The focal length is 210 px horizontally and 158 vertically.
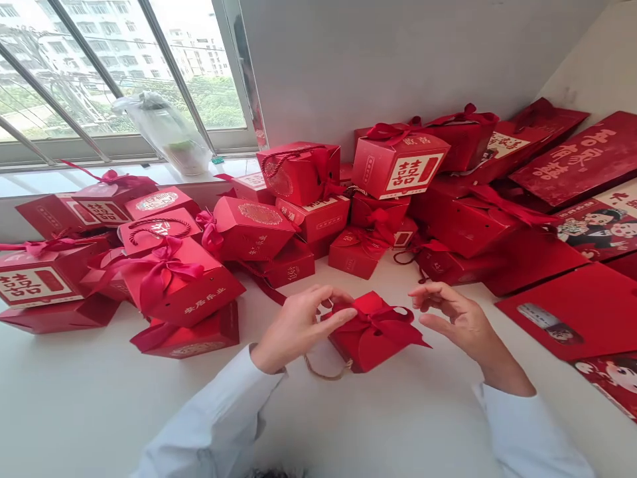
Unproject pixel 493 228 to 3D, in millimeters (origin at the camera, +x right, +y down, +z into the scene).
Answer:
(243, -20, 303)

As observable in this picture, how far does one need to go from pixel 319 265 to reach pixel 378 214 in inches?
7.70

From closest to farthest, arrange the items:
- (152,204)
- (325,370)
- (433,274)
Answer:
(325,370) → (152,204) → (433,274)

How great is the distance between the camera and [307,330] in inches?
8.41

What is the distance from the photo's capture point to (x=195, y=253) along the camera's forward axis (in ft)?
0.83

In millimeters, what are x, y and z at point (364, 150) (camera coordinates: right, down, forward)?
(69, -175, 317)

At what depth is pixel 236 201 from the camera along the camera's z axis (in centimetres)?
30.4

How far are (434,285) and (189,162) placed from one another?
0.53 m

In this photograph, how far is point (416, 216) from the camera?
1.404 feet

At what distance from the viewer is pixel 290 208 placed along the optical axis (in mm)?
347

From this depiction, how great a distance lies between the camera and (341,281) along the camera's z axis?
0.42 meters

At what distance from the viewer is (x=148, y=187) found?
15.02 inches

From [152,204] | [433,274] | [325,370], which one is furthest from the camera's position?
[433,274]

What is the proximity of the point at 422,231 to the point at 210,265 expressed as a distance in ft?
1.26

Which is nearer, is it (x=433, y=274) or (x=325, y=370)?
(x=325, y=370)

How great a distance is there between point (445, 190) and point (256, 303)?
0.45 meters

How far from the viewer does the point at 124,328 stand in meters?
0.35

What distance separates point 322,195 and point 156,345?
0.34 meters

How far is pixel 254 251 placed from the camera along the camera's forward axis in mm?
308

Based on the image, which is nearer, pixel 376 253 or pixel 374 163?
pixel 374 163

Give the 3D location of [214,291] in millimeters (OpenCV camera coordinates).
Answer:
(-124, 84, 247)

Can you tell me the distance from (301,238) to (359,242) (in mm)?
102
